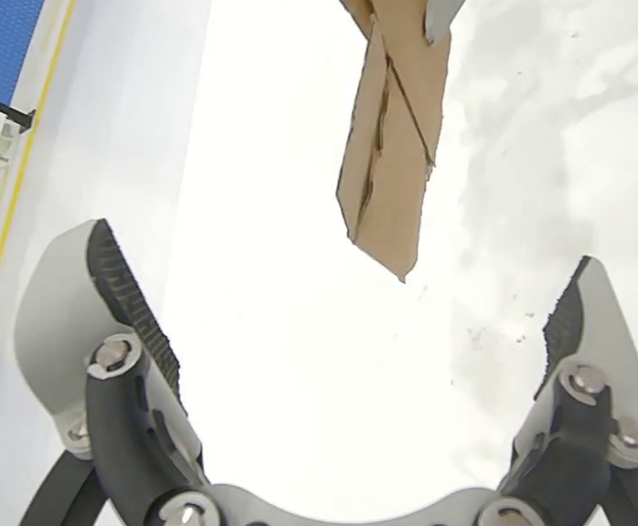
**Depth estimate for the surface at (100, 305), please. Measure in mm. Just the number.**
95

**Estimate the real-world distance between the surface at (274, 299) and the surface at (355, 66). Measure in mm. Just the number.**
286

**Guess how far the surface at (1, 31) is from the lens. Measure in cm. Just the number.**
275.4

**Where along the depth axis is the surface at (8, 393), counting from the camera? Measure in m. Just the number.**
2.149

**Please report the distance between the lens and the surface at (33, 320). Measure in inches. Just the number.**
3.7

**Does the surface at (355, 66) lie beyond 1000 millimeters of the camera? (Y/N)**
N.

